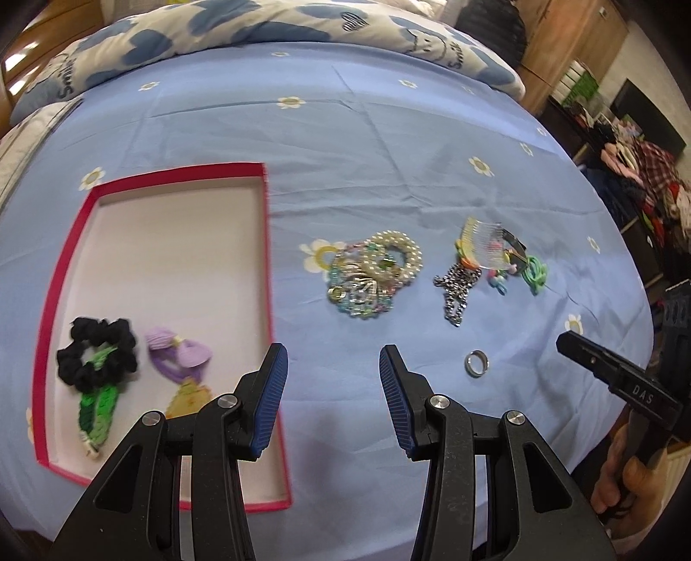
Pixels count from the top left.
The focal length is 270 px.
Tell me the distance between the camera and the surface at (518,134). In cm, please. Number only.
53
Range to the surface at (353,283), in cm? Number only.
22
Depth comparison between the surface at (167,361) and the surface at (450,419): which is farther?
surface at (167,361)
Nearer to camera: the surface at (156,288), or the surface at (419,283)?
surface at (156,288)
